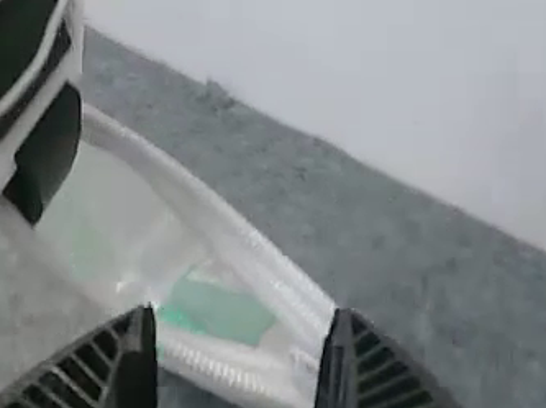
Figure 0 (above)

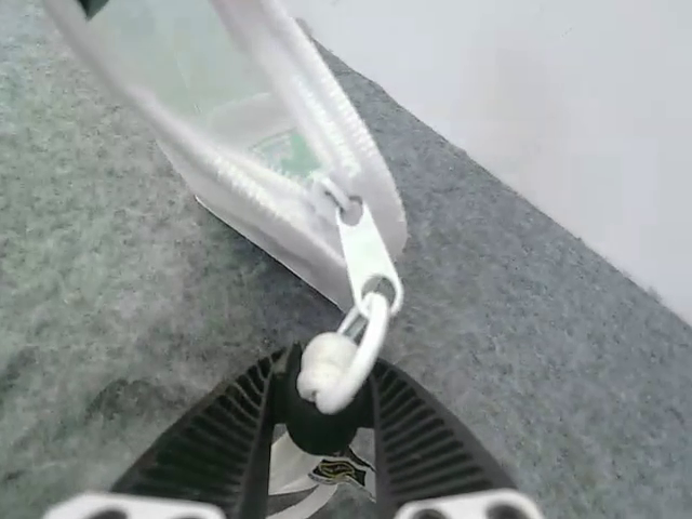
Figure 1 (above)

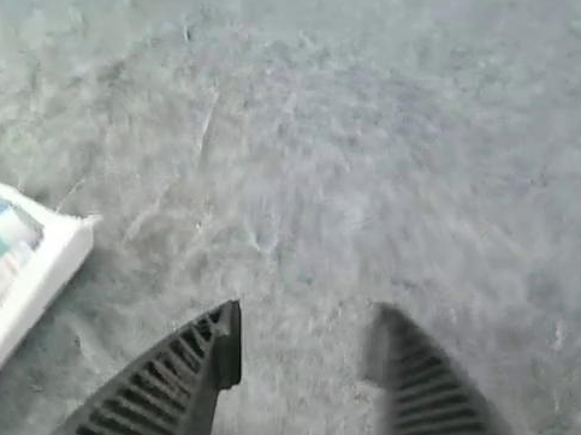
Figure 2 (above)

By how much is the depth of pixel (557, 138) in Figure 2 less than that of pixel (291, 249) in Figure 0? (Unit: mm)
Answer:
161 millimetres.
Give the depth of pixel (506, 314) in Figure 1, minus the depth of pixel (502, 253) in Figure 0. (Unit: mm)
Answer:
-148 millimetres.
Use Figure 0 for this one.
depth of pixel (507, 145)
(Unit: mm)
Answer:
About 479 millimetres.
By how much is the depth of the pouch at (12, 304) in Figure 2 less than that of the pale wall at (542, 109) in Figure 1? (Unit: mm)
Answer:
151 millimetres.
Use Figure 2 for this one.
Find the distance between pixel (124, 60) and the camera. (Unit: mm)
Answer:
About 343 millimetres.
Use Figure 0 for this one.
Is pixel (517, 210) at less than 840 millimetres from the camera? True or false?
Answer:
True.
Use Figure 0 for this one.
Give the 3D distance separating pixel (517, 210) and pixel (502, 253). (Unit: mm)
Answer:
About 31 millimetres.
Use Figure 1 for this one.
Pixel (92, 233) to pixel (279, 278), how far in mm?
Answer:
About 107 millimetres.
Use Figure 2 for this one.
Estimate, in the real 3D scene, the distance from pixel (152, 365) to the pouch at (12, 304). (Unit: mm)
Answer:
About 167 millimetres.
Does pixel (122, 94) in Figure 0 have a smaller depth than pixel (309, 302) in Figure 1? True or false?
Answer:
False.
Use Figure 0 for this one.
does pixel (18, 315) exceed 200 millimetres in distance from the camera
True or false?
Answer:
True.
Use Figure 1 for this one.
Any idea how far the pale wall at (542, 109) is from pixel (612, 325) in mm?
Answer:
About 177 millimetres.
